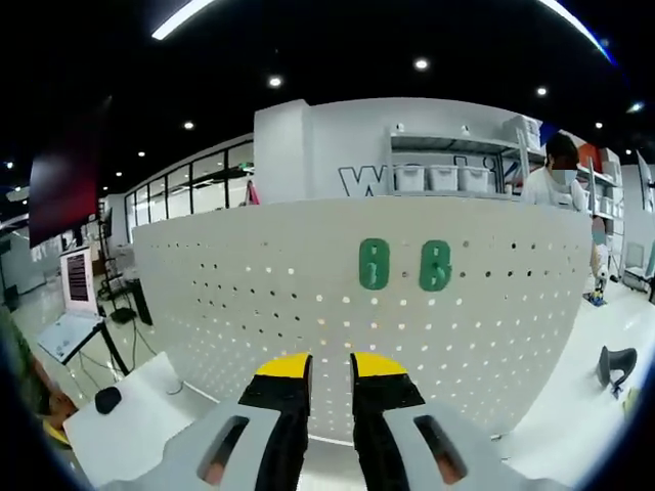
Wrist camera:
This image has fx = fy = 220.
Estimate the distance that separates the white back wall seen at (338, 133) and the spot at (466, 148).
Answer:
5.2 feet
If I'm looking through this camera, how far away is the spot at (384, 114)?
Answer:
7.4 feet
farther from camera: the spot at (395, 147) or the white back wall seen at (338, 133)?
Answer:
the white back wall seen at (338, 133)
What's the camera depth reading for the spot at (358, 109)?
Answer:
7.6 feet
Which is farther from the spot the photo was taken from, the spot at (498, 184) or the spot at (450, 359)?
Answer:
the spot at (498, 184)
